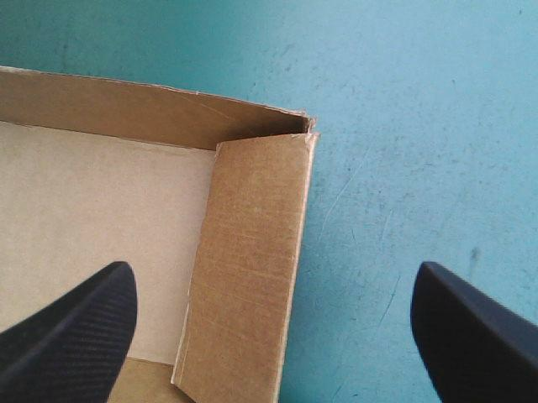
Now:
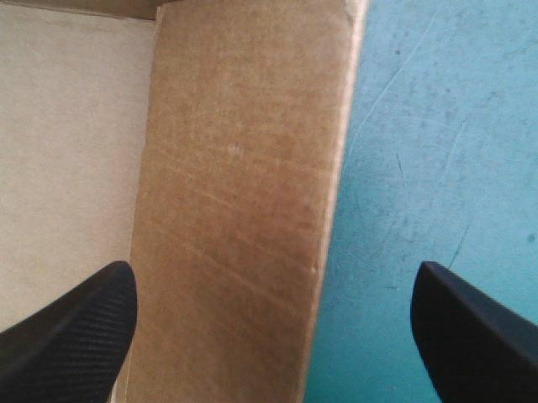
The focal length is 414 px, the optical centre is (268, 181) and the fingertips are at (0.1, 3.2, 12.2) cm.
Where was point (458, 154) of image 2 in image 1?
[389, 230]
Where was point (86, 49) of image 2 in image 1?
[167, 165]
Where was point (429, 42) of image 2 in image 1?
[366, 164]
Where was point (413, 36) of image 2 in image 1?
[357, 160]
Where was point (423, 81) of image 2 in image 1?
[365, 186]
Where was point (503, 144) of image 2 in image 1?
[416, 224]
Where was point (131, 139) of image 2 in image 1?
[189, 218]
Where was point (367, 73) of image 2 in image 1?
[331, 180]
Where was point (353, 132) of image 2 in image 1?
[324, 215]
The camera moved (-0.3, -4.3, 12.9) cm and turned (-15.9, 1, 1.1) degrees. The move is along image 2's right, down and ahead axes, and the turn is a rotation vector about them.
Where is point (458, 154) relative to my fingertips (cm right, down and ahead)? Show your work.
Same point in image 1: (389, 230)
Lens distortion: small
Without the rotation = (389, 230) rotated by (15.9, -1, -1.1) degrees = (382, 112)
Shift in x = 382 − 458 = -76 px
Pixels from centre = 382 − 268 = 114 px
Depth = (focal length × move right − pixels from centre × move ahead) ÷ shift = (414 × (-0.3) − 114 × 12.9) ÷ (-76) = (-124.2 − 1470.6) ÷ (-76) = -1594.8 ÷ (-76) = 21.0 cm
Right of the camera = (x − centre x) × depth ÷ focal length = (458 − 268) × 21.0 ÷ 414 = 9.6 cm
Down from the camera = (y − centre y) × depth ÷ focal length = (154 − 181) × 21.0 ÷ 414 = -1.4 cm
From the fingertips = (right, down, depth) − fingertips = (9.6, -1.4, 21.0) − (0.1, 3.2, 12.2) = (9.5, -4.6, 8.8) cm
Is that point where the fingertips would close? no
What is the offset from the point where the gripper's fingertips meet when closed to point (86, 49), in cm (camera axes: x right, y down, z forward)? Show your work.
Same point in image 1: (167, 165)
Lens distortion: small
Without the rotation = (167, 165) rotated by (15.9, -1, -1.1) degrees = (152, 47)
Shift in x = 152 − 86 = 66 px
Pixels from centre = 152 − 268 = -116 px
Depth = (focal length × move right − pixels from centre × move ahead) ÷ shift = (414 × (-0.3) − (-116) × 12.9) ÷ 66 = (-124.2 − (-1496.4)) ÷ 66 = 1372.2 ÷ 66 = 20.8 cm
Right of the camera = (x − centre x) × depth ÷ focal length = (86 − 268) × 20.8 ÷ 414 = -9.1 cm
Down from the camera = (y − centre y) × depth ÷ focal length = (49 − 181) × 20.8 ÷ 414 = -6.6 cm
From the fingertips = (right, down, depth) − fingertips = (-9.1, -6.6, 20.8) − (0.1, 3.2, 12.2) = (-9.2, -9.8, 8.6) cm
Is that point where the fingertips would close? no
